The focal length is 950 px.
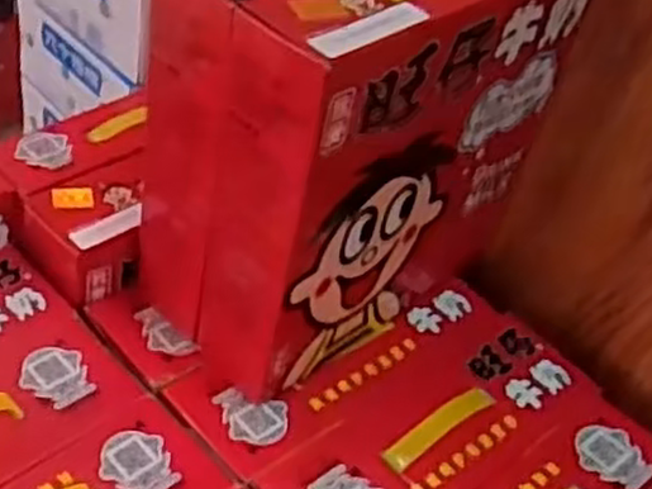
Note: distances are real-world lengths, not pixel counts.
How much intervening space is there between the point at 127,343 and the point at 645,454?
1.211ft

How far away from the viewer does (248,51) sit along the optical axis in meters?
0.51

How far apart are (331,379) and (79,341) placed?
184mm

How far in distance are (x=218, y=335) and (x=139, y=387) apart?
0.07m

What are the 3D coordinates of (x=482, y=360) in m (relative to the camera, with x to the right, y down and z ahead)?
(0.113, 0.086, 0.722)

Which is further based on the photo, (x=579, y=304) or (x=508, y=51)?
(x=579, y=304)

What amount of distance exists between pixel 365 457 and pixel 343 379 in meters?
0.07

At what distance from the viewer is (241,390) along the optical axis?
2.167 feet

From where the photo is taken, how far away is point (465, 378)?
27.96 inches

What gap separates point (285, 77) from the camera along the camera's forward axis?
503 mm

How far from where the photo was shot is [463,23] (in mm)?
555

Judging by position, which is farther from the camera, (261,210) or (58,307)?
(58,307)

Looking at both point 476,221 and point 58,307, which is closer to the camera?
point 58,307

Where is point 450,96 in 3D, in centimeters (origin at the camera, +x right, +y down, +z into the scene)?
(7.2, -8.8, 59.2)

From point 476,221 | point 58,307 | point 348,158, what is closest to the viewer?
point 348,158

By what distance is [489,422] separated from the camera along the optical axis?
68.1cm

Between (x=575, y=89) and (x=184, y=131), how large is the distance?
0.28 metres

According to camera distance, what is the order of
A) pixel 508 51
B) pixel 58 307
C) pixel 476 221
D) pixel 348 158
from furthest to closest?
pixel 476 221 → pixel 58 307 → pixel 508 51 → pixel 348 158

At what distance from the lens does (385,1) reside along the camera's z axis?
53.5 cm

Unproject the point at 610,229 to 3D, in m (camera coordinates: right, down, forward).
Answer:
(0.203, -0.010, 0.725)

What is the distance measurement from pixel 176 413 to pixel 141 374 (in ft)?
0.14

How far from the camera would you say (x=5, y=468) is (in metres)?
0.58

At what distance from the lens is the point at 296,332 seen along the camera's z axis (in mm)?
628
